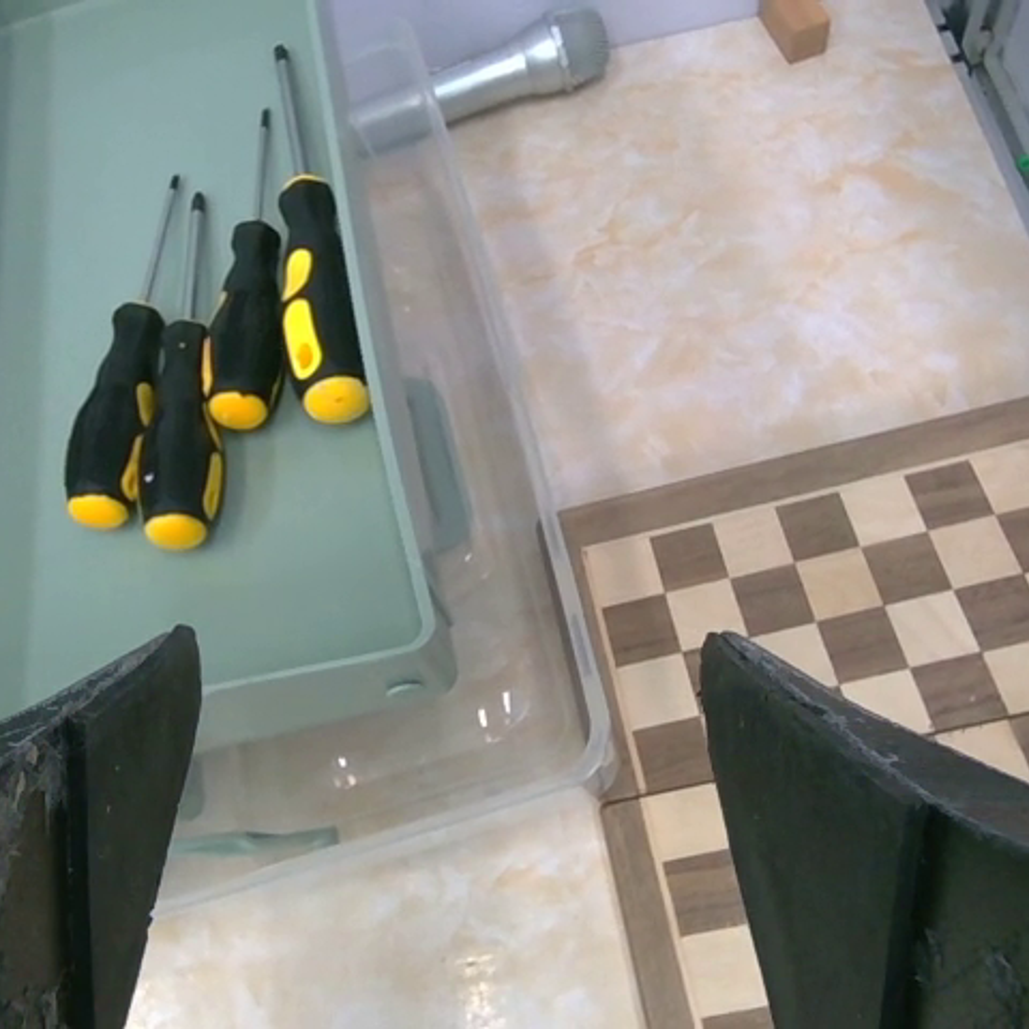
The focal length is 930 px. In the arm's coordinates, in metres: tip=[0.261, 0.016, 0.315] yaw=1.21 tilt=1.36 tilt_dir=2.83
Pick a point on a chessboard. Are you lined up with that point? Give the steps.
Chessboard: at (980, 562)
Going straight down, the gripper lands at: (602, 877)
Offset right in the picture ~ 0.180 m
Offset up in the picture ~ 0.124 m
Picture right, in the arm's axes = (cos(yaw), sin(yaw)) = (cos(1.21), sin(1.21)) = (0.353, 0.936)
Picture up, in the arm's axes = (-sin(yaw), cos(yaw)) = (-0.936, 0.353)
Move = offset right * picture right + offset up * picture up = 0.180 * (0.353, 0.936) + 0.124 * (-0.936, 0.353) = (-0.053, 0.212) m
Goal = tip + move = (0.261, 0.016) + (-0.053, 0.212) = (0.208, 0.228) m
Distance to move = sqrt((-0.053)**2 + 0.212**2) = 0.219 m
Lined up (within 0.02 m)? 0.219 >= 0.02, so no
